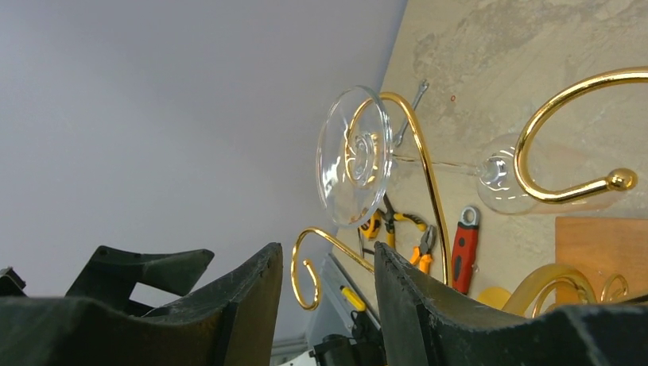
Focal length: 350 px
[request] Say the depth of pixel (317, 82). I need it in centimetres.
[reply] Its depth is about 70.8 centimetres.
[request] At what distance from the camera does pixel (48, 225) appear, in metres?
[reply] Approximately 0.622 metres.
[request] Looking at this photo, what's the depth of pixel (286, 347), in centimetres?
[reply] I'd estimate 95.5 centimetres.
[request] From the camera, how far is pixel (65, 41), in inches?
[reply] 20.9 inches.
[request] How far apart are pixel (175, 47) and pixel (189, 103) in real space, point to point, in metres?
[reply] Roughly 0.096 metres in a straight line.
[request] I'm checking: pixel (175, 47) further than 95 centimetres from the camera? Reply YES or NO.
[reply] NO
